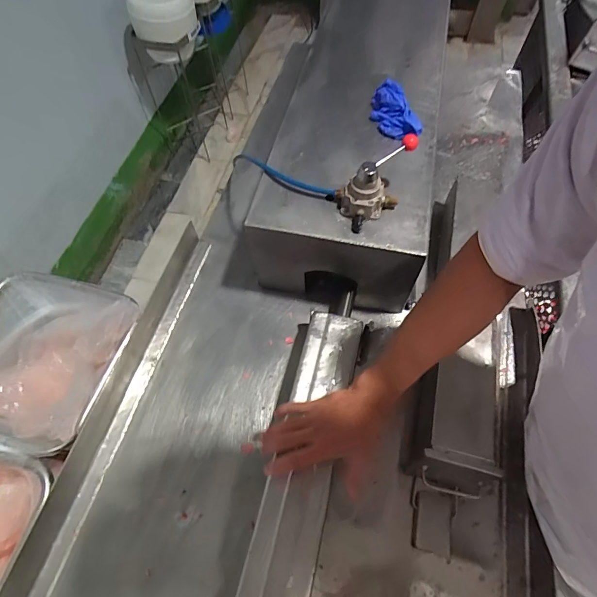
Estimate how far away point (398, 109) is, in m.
0.682
